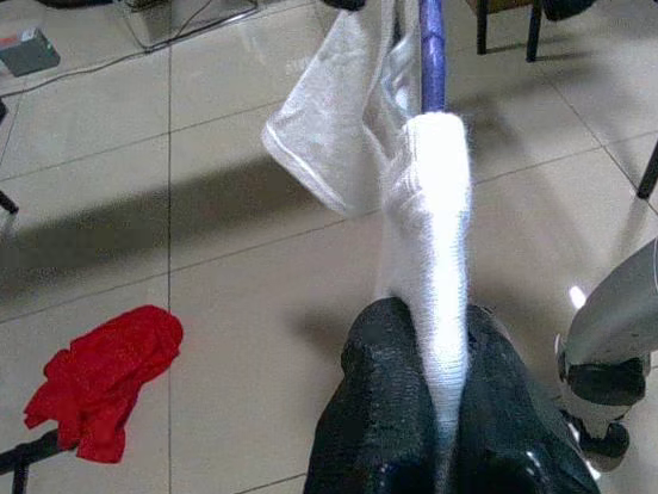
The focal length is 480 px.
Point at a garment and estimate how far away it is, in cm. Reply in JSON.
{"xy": [97, 376], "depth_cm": 97.3}
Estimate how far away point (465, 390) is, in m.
0.068
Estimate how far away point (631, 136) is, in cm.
120.9
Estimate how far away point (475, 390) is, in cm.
6.6
